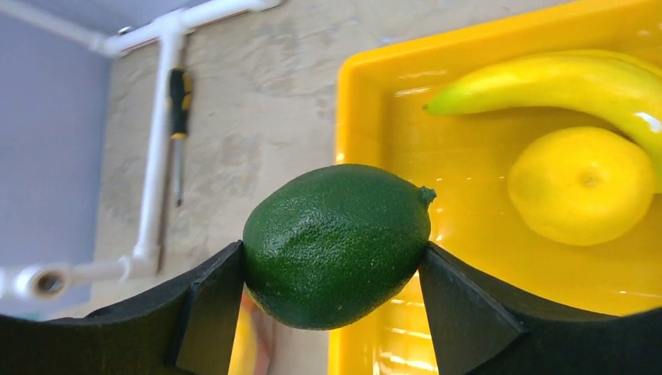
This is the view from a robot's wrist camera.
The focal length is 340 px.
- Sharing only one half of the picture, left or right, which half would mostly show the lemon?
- right
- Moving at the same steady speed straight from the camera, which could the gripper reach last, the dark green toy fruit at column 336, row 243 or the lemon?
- the lemon
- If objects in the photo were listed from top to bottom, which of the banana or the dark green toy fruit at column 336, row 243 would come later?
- the dark green toy fruit
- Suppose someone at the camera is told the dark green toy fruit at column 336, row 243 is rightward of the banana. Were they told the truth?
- no
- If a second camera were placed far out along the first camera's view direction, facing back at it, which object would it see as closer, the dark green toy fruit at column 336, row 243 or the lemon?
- the lemon
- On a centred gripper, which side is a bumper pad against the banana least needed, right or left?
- left
